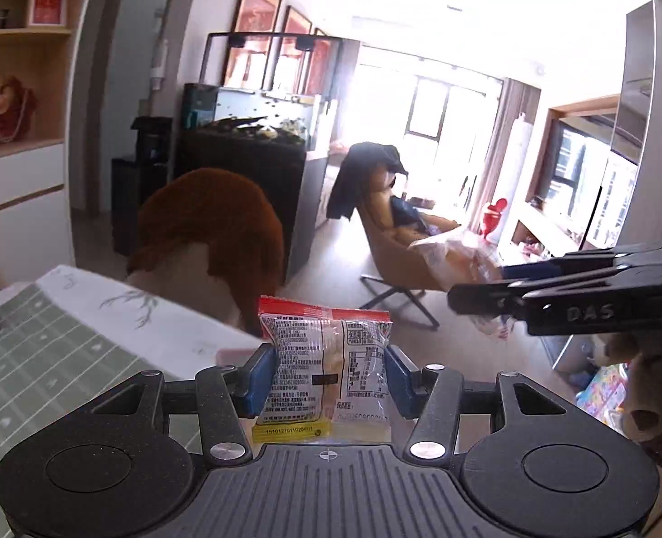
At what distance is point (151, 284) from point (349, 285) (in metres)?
1.625

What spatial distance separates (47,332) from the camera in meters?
0.401

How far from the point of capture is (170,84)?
75.52 inches

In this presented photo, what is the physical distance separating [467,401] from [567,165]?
380.5cm

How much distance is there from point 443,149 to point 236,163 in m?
3.419

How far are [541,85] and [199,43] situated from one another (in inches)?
158.29

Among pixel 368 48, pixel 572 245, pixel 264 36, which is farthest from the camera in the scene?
pixel 368 48

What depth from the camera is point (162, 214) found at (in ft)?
3.322

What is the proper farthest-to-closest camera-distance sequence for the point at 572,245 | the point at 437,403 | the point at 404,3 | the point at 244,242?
the point at 404,3, the point at 572,245, the point at 244,242, the point at 437,403

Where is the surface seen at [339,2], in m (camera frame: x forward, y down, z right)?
(3.269, -3.301, 0.122)

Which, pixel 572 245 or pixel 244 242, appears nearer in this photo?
pixel 244 242

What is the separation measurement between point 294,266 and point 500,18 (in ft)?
11.063

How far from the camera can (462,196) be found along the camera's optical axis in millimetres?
4480

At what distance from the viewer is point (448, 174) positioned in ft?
14.886

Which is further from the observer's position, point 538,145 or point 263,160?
point 538,145

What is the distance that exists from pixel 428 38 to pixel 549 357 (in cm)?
404.1

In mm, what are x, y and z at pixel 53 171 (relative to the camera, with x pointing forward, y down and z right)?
(998, -398, -1130)

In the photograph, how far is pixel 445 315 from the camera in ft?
7.877

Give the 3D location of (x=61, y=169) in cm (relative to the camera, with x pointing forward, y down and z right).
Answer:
(103.5, -41.4, -111.5)

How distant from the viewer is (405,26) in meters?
3.608

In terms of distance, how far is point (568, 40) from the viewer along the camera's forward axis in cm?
222.8

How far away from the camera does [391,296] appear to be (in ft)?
8.092

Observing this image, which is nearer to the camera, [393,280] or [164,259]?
[164,259]
